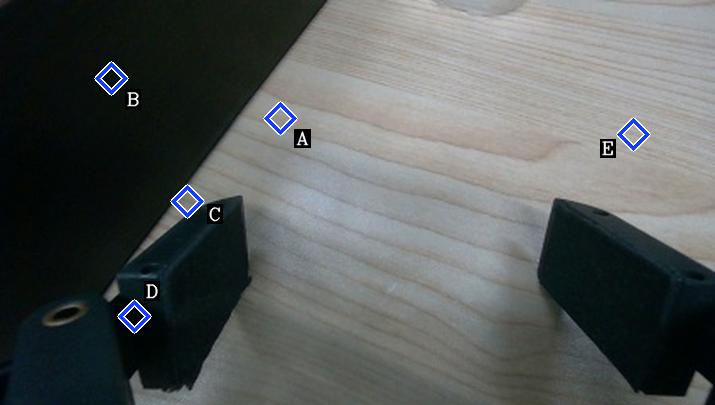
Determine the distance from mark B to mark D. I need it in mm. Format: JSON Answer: {"answer_mm": 50}
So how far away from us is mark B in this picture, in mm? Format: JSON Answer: {"answer_mm": 77}
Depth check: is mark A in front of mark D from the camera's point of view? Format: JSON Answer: {"answer": false}
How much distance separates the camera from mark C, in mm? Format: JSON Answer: {"answer_mm": 113}
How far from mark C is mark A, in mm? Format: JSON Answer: {"answer_mm": 41}
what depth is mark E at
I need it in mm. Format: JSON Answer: {"answer_mm": 122}
